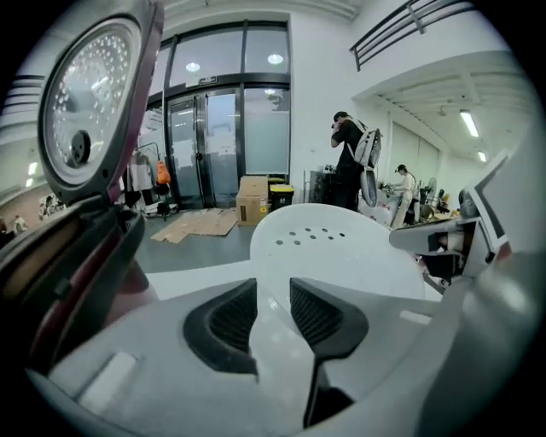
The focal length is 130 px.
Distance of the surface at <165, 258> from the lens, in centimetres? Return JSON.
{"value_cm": 124.4}
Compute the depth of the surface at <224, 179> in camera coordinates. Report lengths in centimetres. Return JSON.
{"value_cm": 248.8}
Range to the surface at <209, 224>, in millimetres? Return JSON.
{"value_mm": 1985}
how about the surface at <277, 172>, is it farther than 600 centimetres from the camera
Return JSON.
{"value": false}
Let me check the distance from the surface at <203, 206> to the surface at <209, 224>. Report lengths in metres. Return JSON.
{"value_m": 0.879}
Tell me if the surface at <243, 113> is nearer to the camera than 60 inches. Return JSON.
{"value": false}
